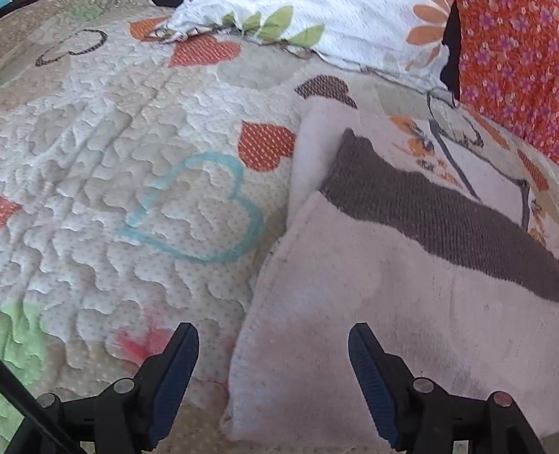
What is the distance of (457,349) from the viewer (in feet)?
0.454

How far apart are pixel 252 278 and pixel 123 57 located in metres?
0.304

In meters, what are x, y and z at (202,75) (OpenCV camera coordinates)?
(-0.080, -0.163, 0.271)

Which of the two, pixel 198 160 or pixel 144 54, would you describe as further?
pixel 144 54

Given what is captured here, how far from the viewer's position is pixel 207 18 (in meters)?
0.305

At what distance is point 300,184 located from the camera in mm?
195

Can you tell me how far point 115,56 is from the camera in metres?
0.264

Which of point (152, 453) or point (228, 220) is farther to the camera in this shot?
point (228, 220)

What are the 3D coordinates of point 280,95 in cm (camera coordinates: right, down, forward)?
(0.1, -13.6, 27.7)

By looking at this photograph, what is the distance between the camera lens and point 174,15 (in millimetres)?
305

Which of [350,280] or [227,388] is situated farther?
[350,280]

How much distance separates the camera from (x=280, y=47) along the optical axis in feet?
1.088

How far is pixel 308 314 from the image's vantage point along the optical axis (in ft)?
0.452

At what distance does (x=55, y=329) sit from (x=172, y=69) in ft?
0.896

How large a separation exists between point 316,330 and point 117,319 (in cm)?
10.4

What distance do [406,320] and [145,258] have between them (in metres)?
0.153

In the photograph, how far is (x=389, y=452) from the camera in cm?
11.6

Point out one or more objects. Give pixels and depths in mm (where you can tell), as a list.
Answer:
- folded pale pink garment [419, 313]: 147 mm
- heart-patterned quilt [89, 182]: 175 mm
- dark grey band [442, 223]
